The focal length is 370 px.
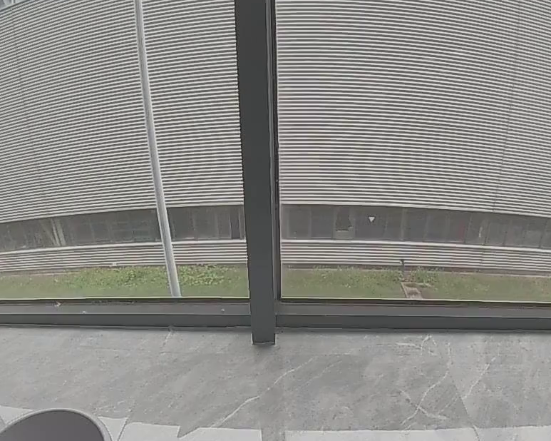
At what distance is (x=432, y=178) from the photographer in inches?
38.53

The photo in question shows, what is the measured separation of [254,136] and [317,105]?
0.222m

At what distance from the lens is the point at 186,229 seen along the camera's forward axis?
1.067m

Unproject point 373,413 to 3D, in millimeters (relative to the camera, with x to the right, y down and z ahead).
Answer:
(223, 417, 723)

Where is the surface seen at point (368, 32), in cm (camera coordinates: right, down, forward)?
(22.0, -46.4, 87.6)

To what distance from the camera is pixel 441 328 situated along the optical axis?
3.355ft

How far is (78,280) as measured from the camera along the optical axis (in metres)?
1.142

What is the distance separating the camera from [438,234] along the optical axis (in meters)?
1.028

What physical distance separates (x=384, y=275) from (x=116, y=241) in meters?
0.825

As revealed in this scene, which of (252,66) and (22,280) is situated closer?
(252,66)

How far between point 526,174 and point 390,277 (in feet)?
1.648

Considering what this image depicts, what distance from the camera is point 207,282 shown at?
1118 mm

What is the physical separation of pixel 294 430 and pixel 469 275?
2.406ft

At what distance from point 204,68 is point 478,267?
0.955m

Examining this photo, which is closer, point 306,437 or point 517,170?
point 306,437

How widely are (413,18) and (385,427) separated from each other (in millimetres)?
957

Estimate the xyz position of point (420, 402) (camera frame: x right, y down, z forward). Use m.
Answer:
(0.345, 0.404, 0.746)

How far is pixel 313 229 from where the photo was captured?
1049mm

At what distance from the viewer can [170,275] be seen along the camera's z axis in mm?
1115

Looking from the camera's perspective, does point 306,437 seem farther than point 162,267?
No

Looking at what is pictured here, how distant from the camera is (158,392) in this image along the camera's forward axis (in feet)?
2.639
